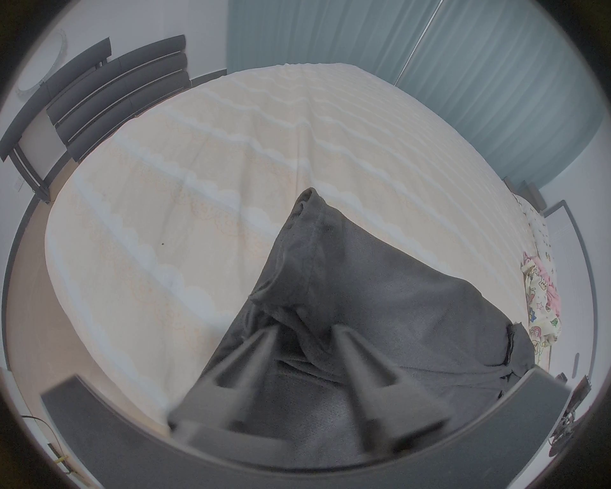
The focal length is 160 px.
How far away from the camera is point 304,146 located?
0.571ft

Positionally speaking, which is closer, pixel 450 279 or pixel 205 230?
pixel 205 230

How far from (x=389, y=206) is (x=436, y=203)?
109 millimetres

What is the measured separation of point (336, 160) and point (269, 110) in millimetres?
138

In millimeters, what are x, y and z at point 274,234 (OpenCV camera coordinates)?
(-23, -8, 127)

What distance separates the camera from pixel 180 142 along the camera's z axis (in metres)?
0.144

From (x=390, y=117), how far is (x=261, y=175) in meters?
0.378

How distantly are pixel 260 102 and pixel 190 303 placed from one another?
11.50 inches

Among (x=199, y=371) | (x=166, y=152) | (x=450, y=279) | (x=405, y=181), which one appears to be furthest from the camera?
(x=405, y=181)

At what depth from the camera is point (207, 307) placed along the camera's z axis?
9.4 cm

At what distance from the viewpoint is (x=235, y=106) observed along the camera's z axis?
7.58 inches

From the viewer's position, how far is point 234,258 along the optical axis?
0.111 metres

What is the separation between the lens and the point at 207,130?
160 mm

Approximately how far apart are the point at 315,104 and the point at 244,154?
0.628 feet

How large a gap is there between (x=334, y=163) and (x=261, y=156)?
0.267ft

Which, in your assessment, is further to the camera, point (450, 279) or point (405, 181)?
point (405, 181)

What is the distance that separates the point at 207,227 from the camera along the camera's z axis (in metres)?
0.115

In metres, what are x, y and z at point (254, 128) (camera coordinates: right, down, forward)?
(-0.062, -0.146, 0.177)

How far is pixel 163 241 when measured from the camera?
101mm

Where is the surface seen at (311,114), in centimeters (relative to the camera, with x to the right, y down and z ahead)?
(1.1, -20.1, 21.5)

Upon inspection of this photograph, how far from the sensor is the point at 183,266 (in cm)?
9.9

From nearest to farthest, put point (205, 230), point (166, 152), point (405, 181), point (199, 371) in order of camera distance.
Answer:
point (199, 371)
point (205, 230)
point (166, 152)
point (405, 181)

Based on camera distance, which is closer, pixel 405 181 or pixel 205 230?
pixel 205 230
